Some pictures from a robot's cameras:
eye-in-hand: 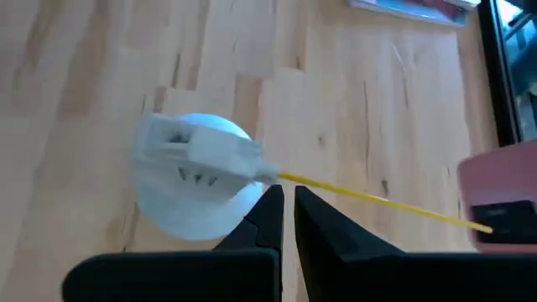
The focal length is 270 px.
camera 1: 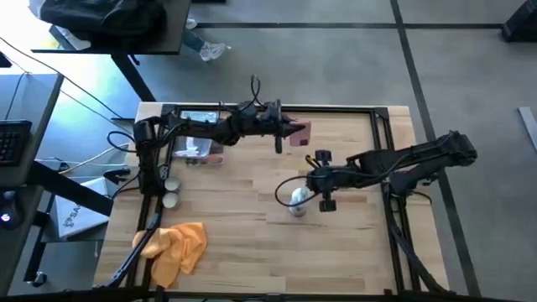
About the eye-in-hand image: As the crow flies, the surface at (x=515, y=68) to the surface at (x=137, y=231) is 59 cm.
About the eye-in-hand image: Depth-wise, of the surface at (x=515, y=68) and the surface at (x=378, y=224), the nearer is the surface at (x=378, y=224).
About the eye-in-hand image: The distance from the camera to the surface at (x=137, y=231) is 27 cm.
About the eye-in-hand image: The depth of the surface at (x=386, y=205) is 34 cm.
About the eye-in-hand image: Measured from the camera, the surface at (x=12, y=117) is 26 cm away.
